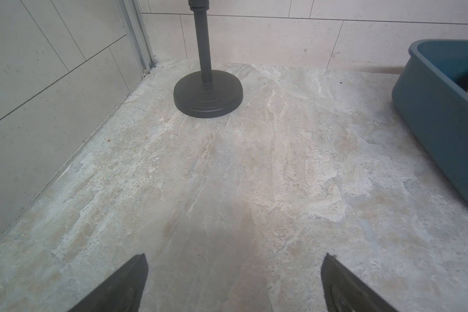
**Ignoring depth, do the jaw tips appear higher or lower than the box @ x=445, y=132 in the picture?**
Lower.

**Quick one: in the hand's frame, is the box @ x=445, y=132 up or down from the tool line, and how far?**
22 millimeters up.

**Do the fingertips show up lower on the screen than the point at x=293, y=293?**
No.

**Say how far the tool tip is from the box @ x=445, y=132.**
243 millimeters.

